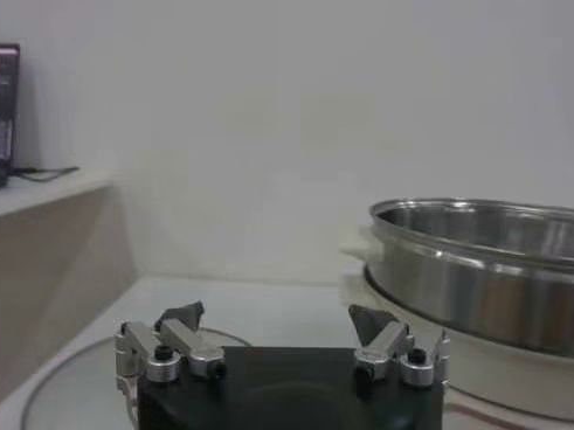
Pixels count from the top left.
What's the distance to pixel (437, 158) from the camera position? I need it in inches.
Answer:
Roughly 29.4 in.
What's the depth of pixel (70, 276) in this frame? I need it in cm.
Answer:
Looks like 82.3 cm.
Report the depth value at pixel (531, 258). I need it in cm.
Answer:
27.4 cm from the camera.
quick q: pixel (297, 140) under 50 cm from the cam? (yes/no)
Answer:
no
